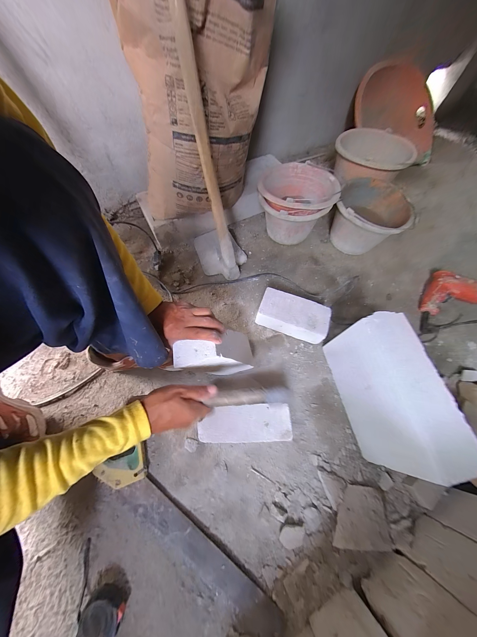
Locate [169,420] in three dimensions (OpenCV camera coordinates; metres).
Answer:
(-0.113, 0.167, 0.330)

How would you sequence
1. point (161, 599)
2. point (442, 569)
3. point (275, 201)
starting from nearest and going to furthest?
point (442, 569) < point (161, 599) < point (275, 201)

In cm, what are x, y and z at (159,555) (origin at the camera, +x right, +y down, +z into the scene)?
(-16.1, 47.9, 40.9)

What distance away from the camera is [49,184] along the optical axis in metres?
0.166

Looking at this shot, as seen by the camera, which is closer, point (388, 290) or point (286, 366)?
point (286, 366)

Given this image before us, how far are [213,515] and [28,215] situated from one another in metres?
0.595

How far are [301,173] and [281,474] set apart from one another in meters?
0.915

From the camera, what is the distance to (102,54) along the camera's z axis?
542mm

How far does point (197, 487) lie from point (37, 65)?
113.1 centimetres

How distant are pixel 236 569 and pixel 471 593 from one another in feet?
1.230

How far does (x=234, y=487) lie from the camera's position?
458 mm

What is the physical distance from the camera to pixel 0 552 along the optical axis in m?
0.290

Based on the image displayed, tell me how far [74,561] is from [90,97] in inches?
45.68

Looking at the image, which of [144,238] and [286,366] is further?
[144,238]

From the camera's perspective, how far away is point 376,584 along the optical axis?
1.219 ft

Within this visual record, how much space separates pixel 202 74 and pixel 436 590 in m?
1.033

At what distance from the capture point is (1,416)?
0.435 meters

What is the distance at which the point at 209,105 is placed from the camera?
43.7 centimetres

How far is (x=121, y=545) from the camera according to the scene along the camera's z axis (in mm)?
417

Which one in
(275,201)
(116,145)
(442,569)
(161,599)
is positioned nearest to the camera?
(442,569)

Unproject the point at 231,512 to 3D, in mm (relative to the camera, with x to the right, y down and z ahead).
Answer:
(-15, 426, 443)

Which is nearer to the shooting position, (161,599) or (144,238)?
(161,599)

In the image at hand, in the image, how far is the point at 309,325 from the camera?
1.834ft
